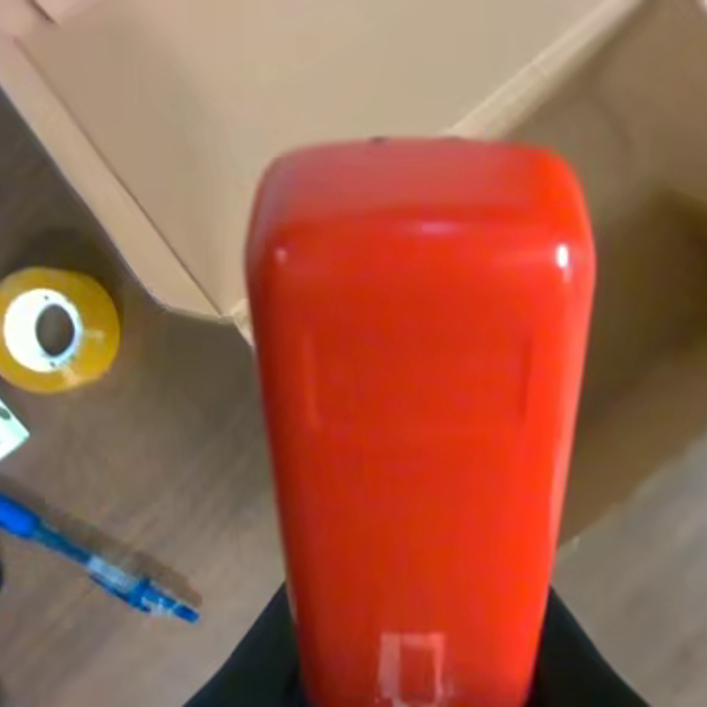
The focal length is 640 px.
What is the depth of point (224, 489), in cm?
31.3
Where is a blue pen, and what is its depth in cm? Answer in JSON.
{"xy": [128, 586], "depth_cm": 30.7}
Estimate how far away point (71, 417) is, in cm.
30.6
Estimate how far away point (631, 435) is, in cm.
26.1
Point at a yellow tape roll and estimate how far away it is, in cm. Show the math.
Position in the image: (40, 287)
Endpoints: (51, 270), (51, 391)
Apparent span = 391 - 270 = 121 px
True span ≈ 5.5 cm
Distance from the camera = focal length · true span / apparent span = 640 · 5.5 / 121 = 29.1 cm
